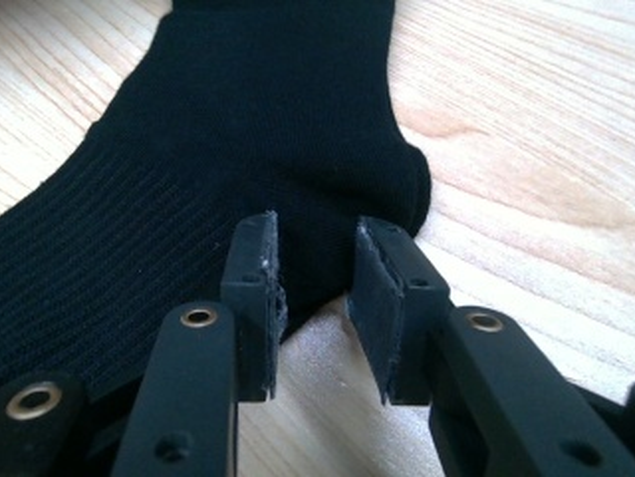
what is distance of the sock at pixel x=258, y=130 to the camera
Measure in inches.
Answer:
4.8in
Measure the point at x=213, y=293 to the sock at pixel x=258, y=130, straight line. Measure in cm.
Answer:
5.1cm
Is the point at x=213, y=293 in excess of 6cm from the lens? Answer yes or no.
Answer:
Yes
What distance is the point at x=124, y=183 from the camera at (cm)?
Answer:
10.9cm
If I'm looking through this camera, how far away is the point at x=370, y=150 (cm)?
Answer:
11.4cm
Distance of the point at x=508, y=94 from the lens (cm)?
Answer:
15.0cm
